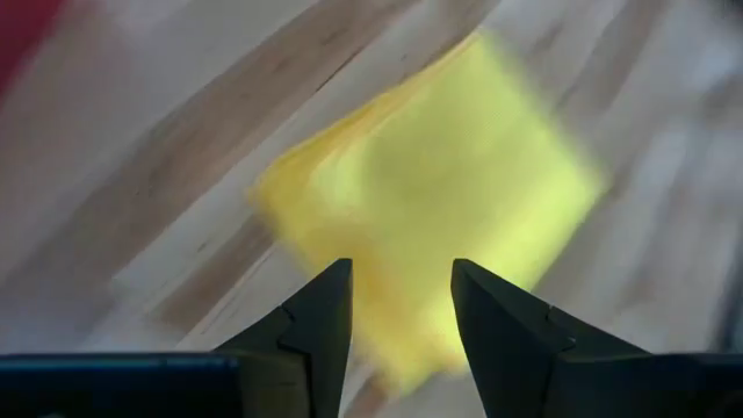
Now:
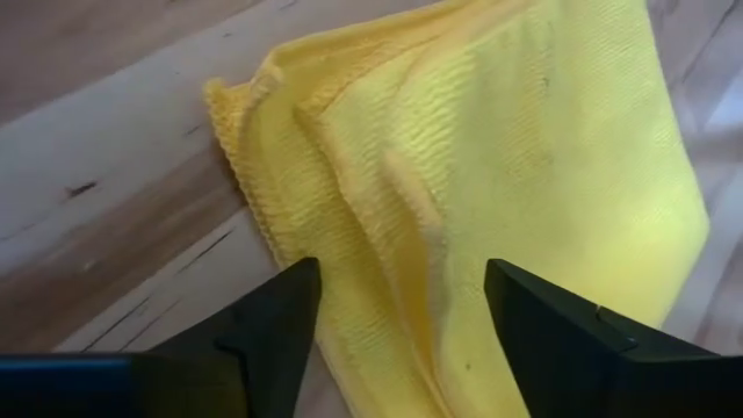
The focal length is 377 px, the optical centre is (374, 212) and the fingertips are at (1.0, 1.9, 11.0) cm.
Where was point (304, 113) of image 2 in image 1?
[295, 188]
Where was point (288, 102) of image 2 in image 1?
[287, 183]
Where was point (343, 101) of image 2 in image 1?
[313, 176]
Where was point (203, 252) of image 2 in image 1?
[259, 267]
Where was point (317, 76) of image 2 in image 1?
[300, 166]
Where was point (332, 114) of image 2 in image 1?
[309, 185]
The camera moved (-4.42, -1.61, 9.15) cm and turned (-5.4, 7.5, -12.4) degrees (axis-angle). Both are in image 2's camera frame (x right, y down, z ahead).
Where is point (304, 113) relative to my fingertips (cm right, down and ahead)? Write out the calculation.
Match in image 1: (295, 188)
Lens distortion: small
Without the rotation = (295, 188) rotated by (5.4, -7.5, 12.4) degrees = (252, 128)
Shift in x = 252 - 304 = -52 px
Pixels from centre = 252 - 374 = -122 px
Depth = (focal length * move right - pixels from centre * move ahead) / shift = (377 * (-4.42) - (-122) * 9.15) / (-52) = (-1666.34 - (-1116.3)) / (-52) = -550.04 / (-52) = 10.6 cm
Right of the camera = (x - centre x) * depth / focal length = (304 - 374) * 10.6 / 377 = -2.0 cm
Down from the camera = (y - centre y) * depth / focal length = (113 - 212) * 10.6 / 377 = -2.8 cm
From the fingertips = (right, down, depth) - fingertips = (-2.0, -2.8, 10.6) - (1.0, 1.9, 11.0) = (-3.0, -4.7, -0.4) cm
Is that point where the fingertips would close? no
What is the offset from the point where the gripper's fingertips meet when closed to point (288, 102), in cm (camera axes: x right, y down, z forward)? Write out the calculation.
Match in image 1: (287, 183)
Lens distortion: small
Without the rotation = (287, 183) rotated by (5.4, -7.5, 12.4) degrees = (245, 121)
Shift in x = 245 - 288 = -43 px
Pixels from centre = 245 - 374 = -129 px
Depth = (focal length * move right - pixels from centre * move ahead) / shift = (377 * (-4.42) - (-129) * 9.15) / (-43) = (-1666.34 - (-1180.35)) / (-43) = -485.99 / (-43) = 11.3 cm
Right of the camera = (x - centre x) * depth / focal length = (288 - 374) * 11.3 / 377 = -2.6 cm
Down from the camera = (y - centre y) * depth / focal length = (102 - 212) * 11.3 / 377 = -3.3 cm
From the fingertips = (right, down, depth) - fingertips = (-2.6, -3.3, 11.3) - (1.0, 1.9, 11.0) = (-3.6, -5.2, 0.3) cm
Is that point where the fingertips would close? no
